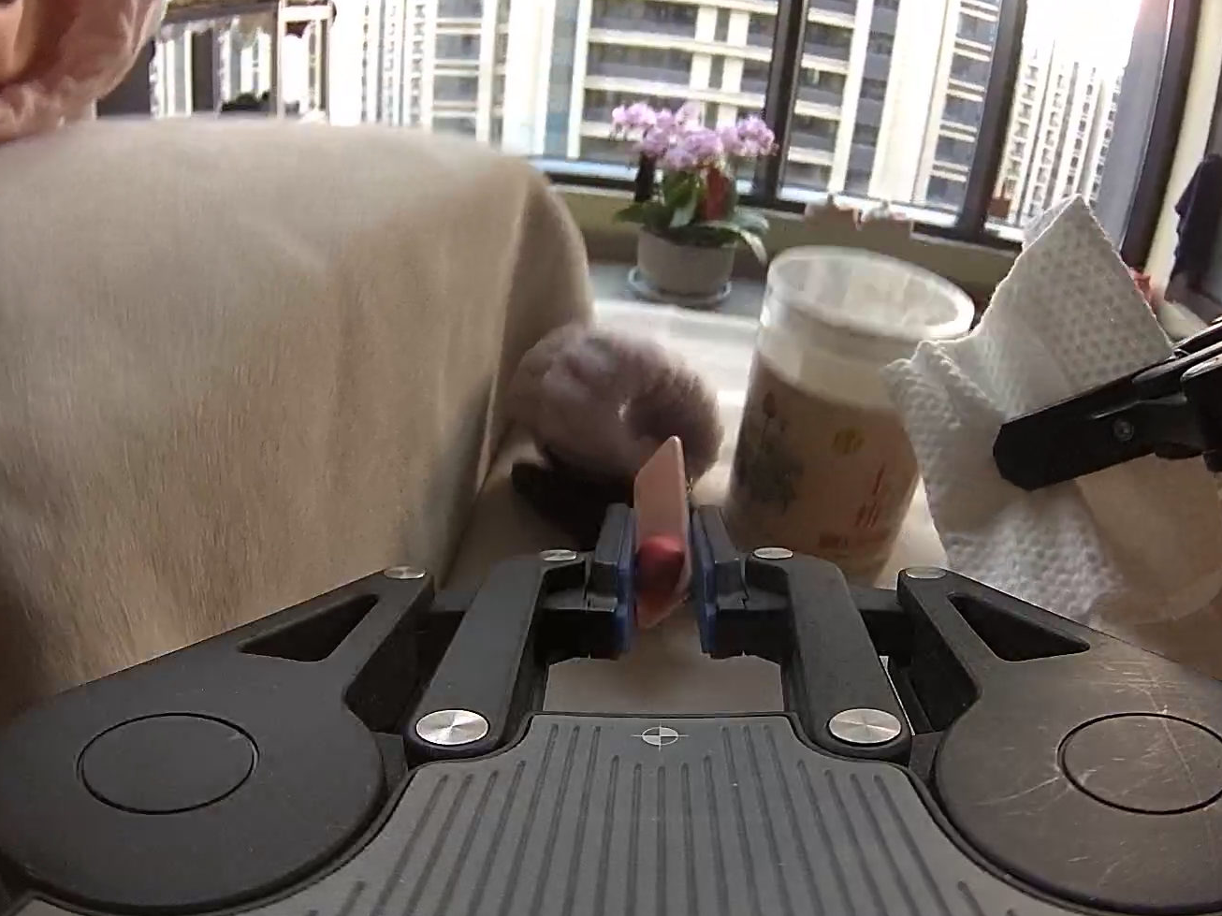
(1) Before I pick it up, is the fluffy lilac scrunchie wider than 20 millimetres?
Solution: yes
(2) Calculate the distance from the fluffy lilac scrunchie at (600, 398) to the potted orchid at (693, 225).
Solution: 1540 millimetres
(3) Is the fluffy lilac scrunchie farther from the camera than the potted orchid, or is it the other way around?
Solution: the potted orchid
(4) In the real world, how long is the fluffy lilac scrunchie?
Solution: 85 millimetres
